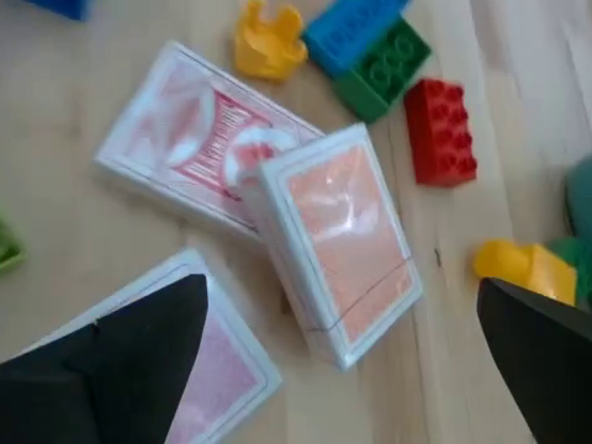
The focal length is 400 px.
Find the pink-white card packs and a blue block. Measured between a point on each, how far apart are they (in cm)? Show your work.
Pink-white card packs: pixel (337, 247), depth ≈ 16.5 cm
Blue block: pixel (352, 30), depth ≈ 23.3 cm
Offset in the image plane ≈ 12.3 cm
Depth offset = 23.3 - 16.5 = 6.8 cm
Straight-line distance = √(offset in the image plane² + depth offset²) = √(12.3² + 6.8²) = 14.1 cm
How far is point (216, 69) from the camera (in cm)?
18.0
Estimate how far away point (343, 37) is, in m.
0.228
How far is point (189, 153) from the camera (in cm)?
16.5
